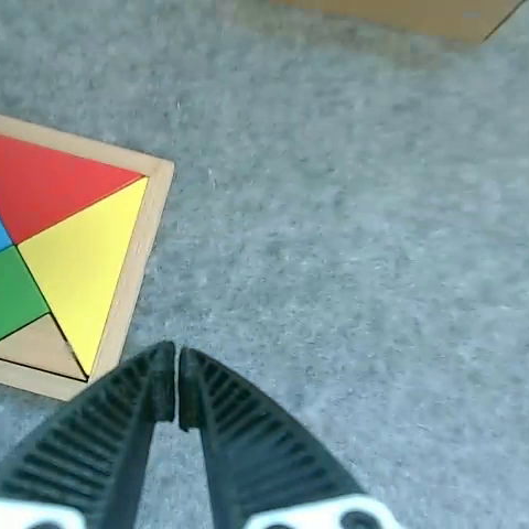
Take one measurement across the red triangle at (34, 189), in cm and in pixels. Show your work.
Real size ≈ 4.7 cm
Opposite edges: (20, 241), (46, 148)
Size in the image = √((46 − 20)² + (241 − 148)²) = 97 px
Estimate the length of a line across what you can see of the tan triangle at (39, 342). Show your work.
Real size ≈ 2.4 cm
Opposite edges: (33, 366), (47, 314)
Size in the image = √((47 − 33)² + (366 − 314)²) = 54 px
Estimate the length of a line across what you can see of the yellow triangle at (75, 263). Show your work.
Real size ≈ 4.8 cm
Opposite edges: (18, 246), (118, 276)
Size in the image = √((118 − 18)² + (276 − 246)²) = 104 px
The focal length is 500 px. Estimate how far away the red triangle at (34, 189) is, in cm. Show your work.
Depth = focal length × real size ÷ size in the image = 500 × 4.7 ÷ 97 = 24.2 cm
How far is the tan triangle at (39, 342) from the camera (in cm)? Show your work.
Depth = focal length × real size ÷ size in the image = 500 × 2.4 ÷ 54 = 22.2 cm
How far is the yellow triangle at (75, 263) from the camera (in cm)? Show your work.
Depth = focal length × real size ÷ size in the image = 500 × 4.8 ÷ 104 = 23.1 cm
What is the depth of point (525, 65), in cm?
27.0
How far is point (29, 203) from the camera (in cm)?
23.4
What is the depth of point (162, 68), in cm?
25.9
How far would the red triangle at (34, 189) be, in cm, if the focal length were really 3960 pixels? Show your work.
Depth = focal length × real size ÷ size in the image = 3960 × 4.7 ÷ 97 = 191.9 cm
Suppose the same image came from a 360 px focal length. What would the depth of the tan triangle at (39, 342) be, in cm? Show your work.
Depth = focal length × real size ÷ size in the image = 360 × 2.4 ÷ 54 = 16.0 cm
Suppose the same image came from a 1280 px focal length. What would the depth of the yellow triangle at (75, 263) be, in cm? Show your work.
Depth = focal length × real size ÷ size in the image = 1280 × 4.8 ÷ 104 = 59.1 cm
